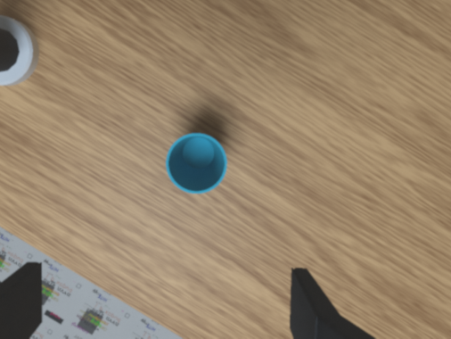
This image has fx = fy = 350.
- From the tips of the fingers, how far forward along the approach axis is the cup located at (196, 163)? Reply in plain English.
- To be level with the cup located at (196, 163), the gripper must still advance 0.339 m.
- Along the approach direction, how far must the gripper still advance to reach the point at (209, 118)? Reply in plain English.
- Projected onto the approach axis, the distance from the fingertips to the point at (209, 118) comes to 0.343 m.
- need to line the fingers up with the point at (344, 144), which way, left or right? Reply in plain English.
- Compared with the jaws, the point at (344, 144) is off to the right.
